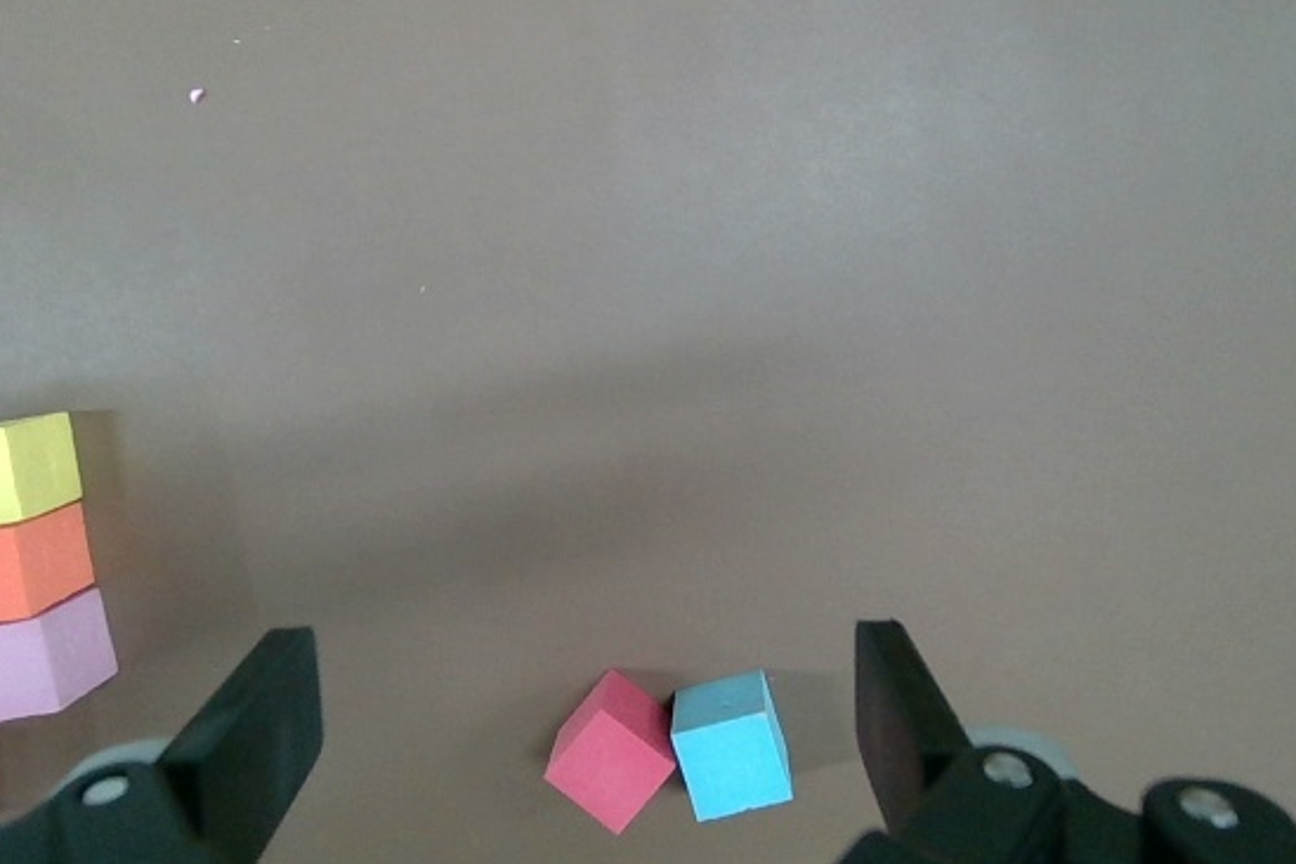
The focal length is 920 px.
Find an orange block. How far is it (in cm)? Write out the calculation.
Position in the image: (8, 572)
Edge pixels: (4, 527), (25, 617)
Apparent size = √((25 - 4)² + (617 - 527)²) = 92 px
Real size ≈ 6.0 cm
Distance = focal length · real size / apparent size = 920 · 6.0 / 92 = 60.0 cm
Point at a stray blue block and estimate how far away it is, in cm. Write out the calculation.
Position in the image: (725, 730)
Edge pixels: (679, 759), (782, 733)
Apparent size = √((782 - 679)² + (759 - 733)²) = 106 px
Real size ≈ 6.6 cm
Distance = focal length · real size / apparent size = 920 · 6.6 / 106 = 57.3 cm
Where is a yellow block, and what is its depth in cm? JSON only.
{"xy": [8, 470], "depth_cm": 57.7}
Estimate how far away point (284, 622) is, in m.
0.634
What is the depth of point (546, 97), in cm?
60.1
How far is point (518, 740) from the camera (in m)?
0.627
